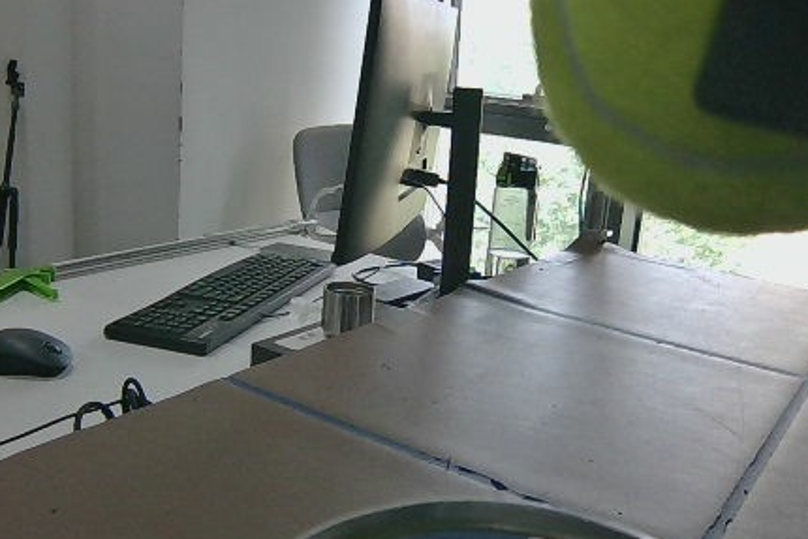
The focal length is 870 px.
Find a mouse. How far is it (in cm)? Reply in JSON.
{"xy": [10, 352], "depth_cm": 95.6}
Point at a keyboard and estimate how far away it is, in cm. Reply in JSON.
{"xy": [198, 318], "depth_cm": 113.4}
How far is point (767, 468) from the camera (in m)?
0.66
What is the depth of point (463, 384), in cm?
77.1
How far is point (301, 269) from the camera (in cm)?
141.6
